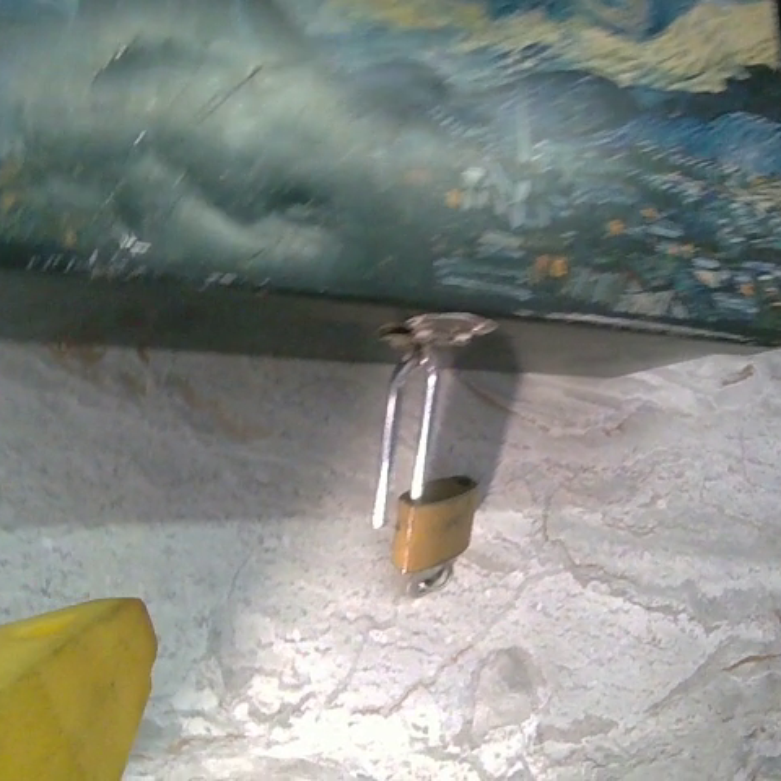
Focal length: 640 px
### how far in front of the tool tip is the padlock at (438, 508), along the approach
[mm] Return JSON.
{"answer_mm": 102}

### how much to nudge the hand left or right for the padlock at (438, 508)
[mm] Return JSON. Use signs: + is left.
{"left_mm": 7}

